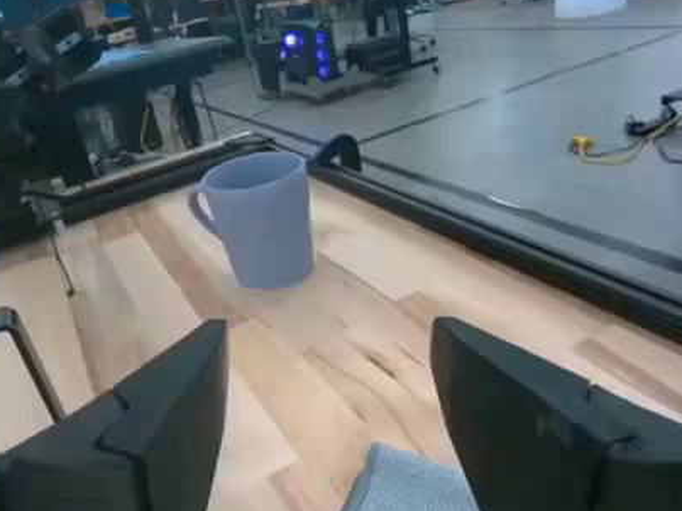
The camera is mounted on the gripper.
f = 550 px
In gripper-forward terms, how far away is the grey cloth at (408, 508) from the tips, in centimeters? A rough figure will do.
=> 9 cm.
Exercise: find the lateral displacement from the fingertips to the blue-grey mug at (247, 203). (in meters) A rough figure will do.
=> Left: 0.03 m.
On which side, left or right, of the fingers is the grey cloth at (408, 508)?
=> Right.
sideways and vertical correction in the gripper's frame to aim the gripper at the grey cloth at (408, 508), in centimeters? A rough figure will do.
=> Right: 5 cm, then down: 14 cm.
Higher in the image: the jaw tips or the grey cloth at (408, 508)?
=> The jaw tips.
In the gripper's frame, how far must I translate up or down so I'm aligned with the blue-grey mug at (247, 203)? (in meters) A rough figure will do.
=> Down: 0.07 m.
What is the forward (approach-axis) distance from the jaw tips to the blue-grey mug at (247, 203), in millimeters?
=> 323 mm.
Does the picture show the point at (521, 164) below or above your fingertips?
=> Above.
